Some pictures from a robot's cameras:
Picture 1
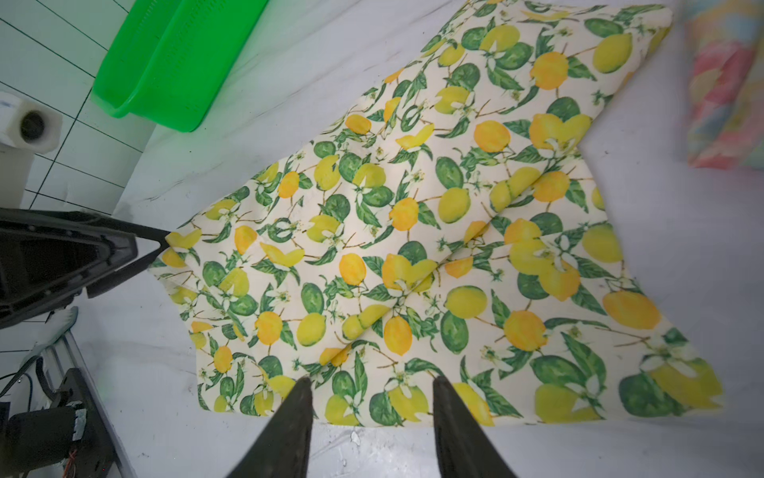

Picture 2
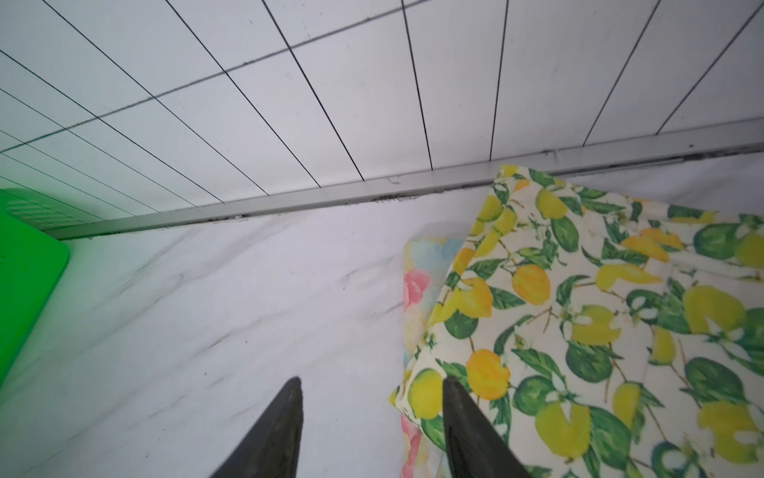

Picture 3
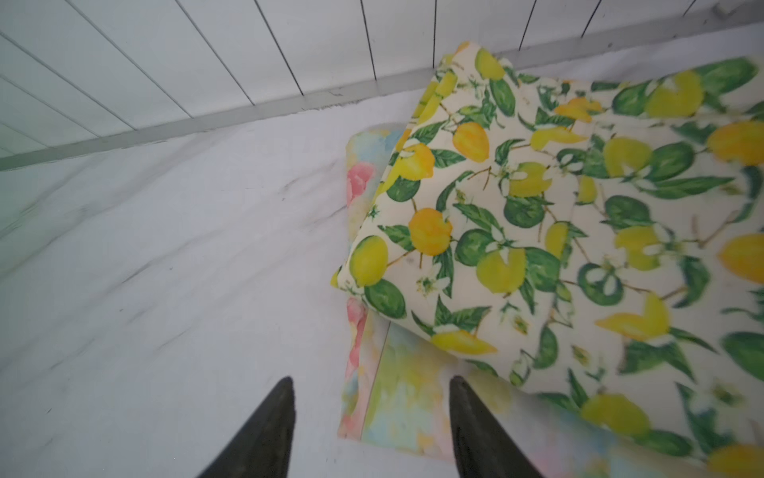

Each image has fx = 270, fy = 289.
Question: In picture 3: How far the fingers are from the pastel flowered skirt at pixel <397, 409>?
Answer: 0.058m

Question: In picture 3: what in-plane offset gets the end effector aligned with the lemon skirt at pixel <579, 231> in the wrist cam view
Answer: Right: 0.108m, up: 0.029m

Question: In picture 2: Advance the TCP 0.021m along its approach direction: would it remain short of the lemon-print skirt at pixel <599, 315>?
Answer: Yes

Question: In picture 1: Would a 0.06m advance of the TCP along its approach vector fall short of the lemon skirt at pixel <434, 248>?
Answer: Yes

